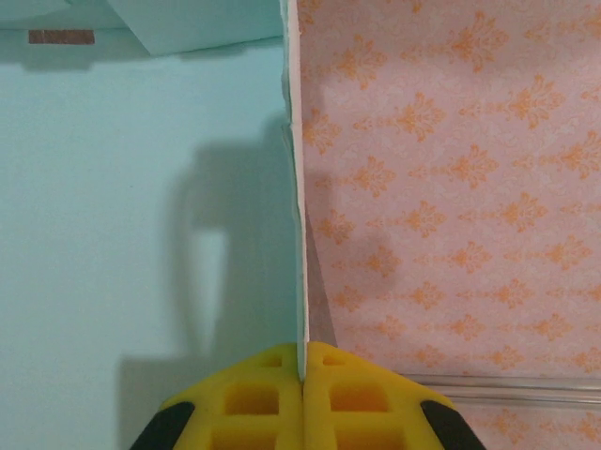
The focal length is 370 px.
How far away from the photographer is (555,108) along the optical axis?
0.403m

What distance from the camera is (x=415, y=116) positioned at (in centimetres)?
43.5

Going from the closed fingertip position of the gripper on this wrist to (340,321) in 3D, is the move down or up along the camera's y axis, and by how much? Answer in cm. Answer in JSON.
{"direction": "down", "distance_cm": 13.7}

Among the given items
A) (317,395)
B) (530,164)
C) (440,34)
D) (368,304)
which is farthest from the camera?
(368,304)

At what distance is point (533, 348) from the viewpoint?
0.594 metres

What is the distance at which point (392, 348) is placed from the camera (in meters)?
0.652

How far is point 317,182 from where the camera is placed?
0.502m

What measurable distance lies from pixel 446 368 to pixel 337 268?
0.956ft

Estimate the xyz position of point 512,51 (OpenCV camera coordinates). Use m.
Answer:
(0.218, -0.180, 0.381)

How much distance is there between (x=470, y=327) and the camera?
0.595 metres

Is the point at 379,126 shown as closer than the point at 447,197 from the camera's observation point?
Yes

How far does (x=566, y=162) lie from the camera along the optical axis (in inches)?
16.97

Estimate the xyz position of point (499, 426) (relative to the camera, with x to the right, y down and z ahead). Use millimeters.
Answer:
(316, 332, 590)

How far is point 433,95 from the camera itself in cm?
41.8

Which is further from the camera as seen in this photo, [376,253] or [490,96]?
[376,253]

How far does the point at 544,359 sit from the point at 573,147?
0.374 meters

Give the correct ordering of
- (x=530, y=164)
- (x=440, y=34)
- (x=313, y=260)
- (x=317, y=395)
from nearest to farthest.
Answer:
(x=317, y=395)
(x=440, y=34)
(x=530, y=164)
(x=313, y=260)

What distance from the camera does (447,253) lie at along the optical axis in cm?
52.8

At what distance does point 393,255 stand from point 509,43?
0.985 ft

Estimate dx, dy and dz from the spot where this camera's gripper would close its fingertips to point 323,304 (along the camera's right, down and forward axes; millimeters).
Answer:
(30, 96, 493)

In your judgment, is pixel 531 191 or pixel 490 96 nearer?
pixel 490 96

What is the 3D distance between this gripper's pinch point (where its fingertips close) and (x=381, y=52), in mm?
391

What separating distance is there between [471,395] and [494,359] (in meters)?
0.073

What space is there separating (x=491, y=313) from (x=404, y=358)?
0.178 meters

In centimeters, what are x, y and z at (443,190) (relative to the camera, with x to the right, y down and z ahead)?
(18.2, -4.1, 47.8)

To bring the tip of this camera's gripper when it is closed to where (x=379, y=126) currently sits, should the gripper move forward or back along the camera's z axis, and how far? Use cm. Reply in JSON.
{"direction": "forward", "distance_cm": 35.4}

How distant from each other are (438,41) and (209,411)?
0.427 metres
